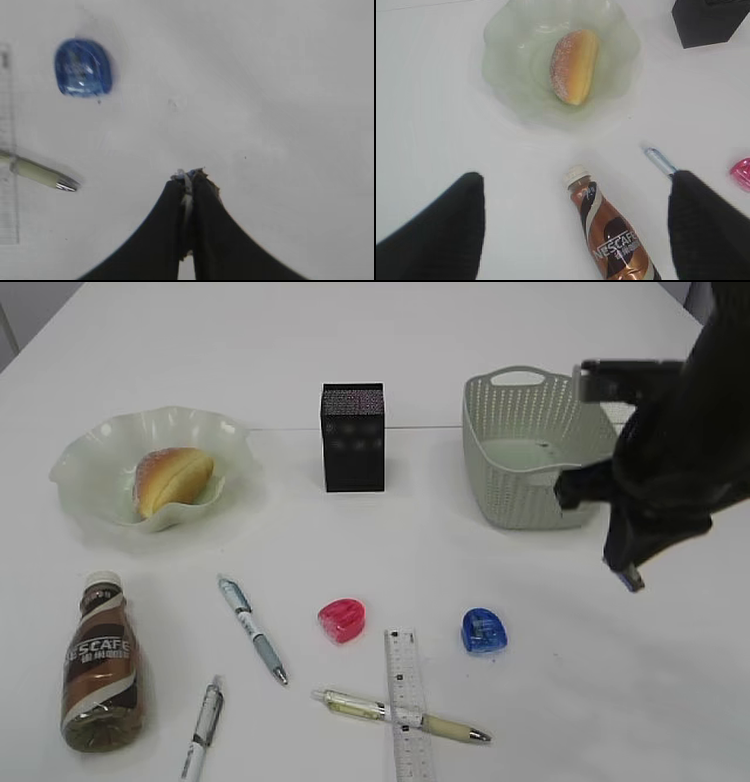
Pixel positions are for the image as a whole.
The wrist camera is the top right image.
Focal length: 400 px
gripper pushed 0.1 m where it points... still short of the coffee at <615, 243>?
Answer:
Yes
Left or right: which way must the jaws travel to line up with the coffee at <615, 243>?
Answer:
Right
